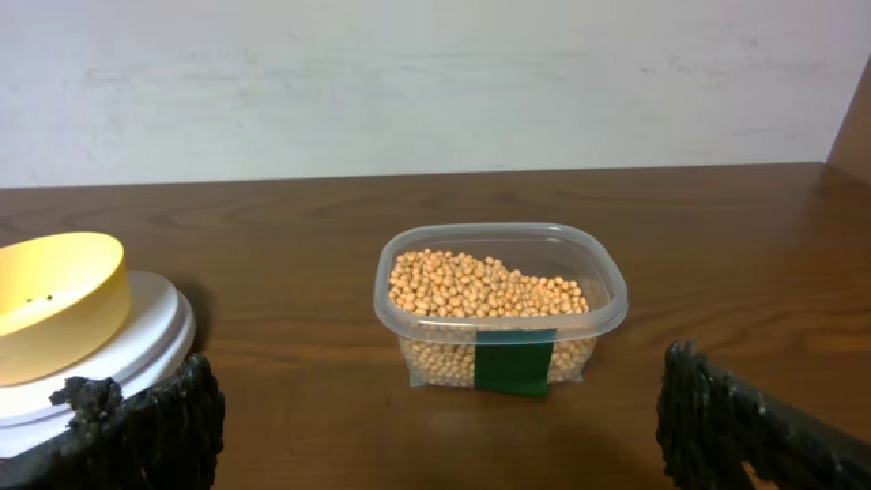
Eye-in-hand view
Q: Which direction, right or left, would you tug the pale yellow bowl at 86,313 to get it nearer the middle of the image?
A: right
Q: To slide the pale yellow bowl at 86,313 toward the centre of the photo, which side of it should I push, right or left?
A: left
